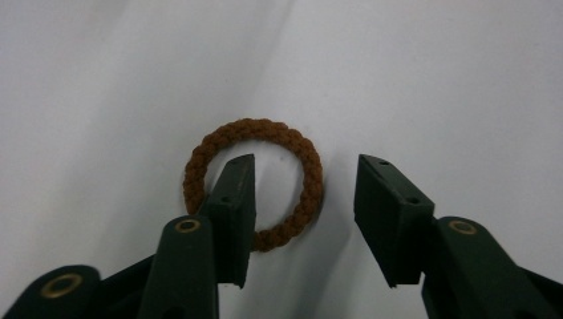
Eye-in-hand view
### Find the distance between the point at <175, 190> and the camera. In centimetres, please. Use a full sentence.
The camera sees the point at <175, 190> at a depth of 11.7 cm.

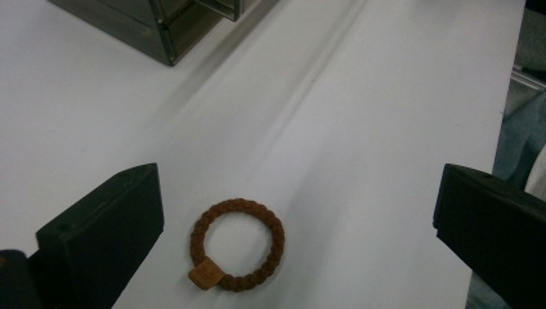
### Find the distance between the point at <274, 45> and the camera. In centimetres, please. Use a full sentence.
The camera sees the point at <274, 45> at a depth of 23.8 cm.

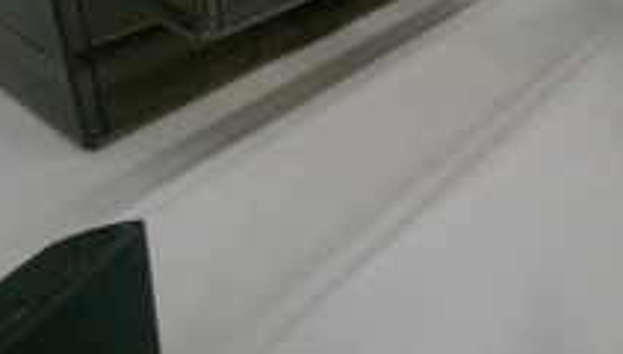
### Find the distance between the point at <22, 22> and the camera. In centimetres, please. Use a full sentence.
The camera sees the point at <22, 22> at a depth of 21.7 cm.

